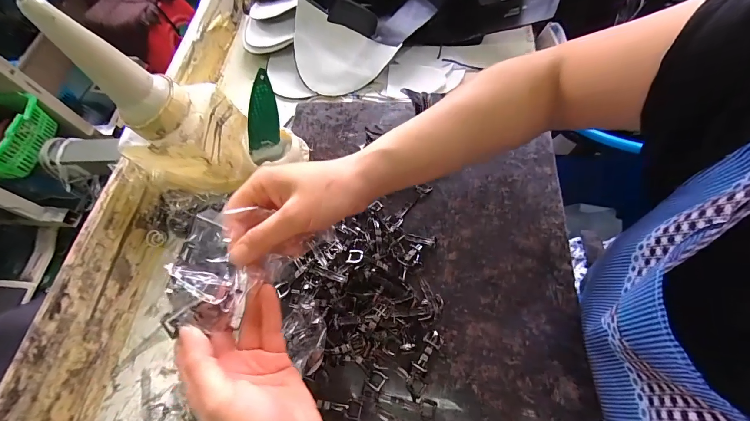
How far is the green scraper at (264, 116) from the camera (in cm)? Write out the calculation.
Edge pixels: (258, 69), (278, 159)
True size ≈ 11.3 cm
Apparent size = √((278 - 258)² + (159 - 69)²) = 92 px
Focal length ≈ 330 px
Depth = focal length · true size / apparent size = 330 · 11.3 / 92 = 40.5 cm
